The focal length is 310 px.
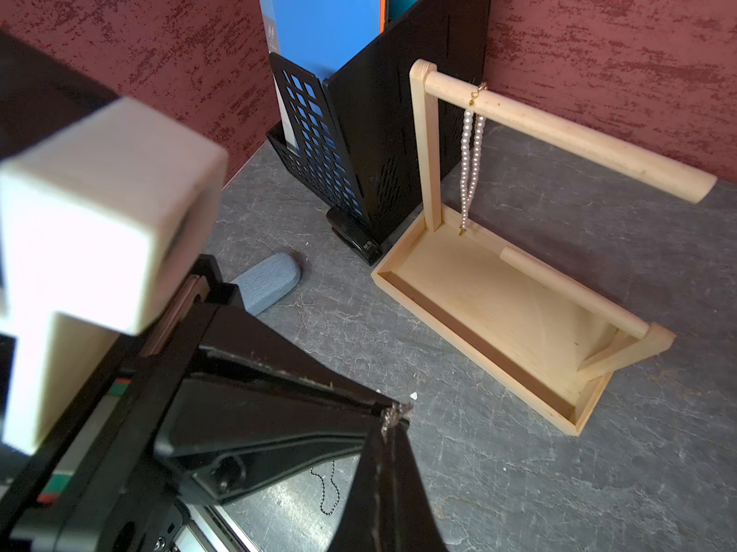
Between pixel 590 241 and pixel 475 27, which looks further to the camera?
pixel 590 241

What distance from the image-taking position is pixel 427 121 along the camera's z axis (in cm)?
31.3

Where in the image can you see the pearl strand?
(465, 157)

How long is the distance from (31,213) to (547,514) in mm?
448

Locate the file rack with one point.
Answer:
(313, 129)

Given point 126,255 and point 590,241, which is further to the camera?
point 590,241

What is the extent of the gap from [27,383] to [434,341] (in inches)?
15.58

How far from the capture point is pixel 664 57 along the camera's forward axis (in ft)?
1.19

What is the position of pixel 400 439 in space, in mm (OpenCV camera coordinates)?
(9, 43, 87)

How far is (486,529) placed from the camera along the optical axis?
0.34 meters

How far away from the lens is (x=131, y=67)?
496mm

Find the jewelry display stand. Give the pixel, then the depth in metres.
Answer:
(500, 307), 0.422 metres

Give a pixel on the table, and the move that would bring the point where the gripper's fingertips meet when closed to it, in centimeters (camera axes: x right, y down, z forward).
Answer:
(666, 454), offset (32.0, 13.3, 22.8)

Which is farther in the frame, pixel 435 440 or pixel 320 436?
pixel 435 440

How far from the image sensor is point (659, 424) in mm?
334

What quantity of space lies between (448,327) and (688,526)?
29.9cm

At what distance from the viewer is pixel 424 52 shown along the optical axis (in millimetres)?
321

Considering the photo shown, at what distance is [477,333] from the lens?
1.364 feet

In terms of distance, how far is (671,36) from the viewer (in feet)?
1.13

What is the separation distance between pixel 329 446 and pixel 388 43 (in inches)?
12.04

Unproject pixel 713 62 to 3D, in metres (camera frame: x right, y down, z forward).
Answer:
(0.412, -0.237, 0.341)
